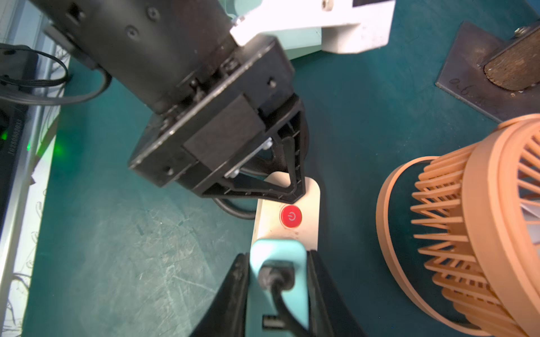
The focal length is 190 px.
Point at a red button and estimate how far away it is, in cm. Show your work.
Position in the image: (291, 216)
Edges: (279, 216), (302, 216)
Apparent size = 302 - 279 = 23 px
True size: about 1.7 cm
Distance from the camera = focal length * true size / apparent size = 190 * 1.7 / 23 = 14.0 cm
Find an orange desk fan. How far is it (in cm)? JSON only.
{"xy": [467, 233], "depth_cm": 11.7}
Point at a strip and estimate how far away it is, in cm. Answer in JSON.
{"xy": [309, 222], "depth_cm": 14.4}
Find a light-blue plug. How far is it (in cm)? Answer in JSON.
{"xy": [297, 291], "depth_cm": 7.2}
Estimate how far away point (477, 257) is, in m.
0.11
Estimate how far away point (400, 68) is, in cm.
24.1
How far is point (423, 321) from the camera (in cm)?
15.8
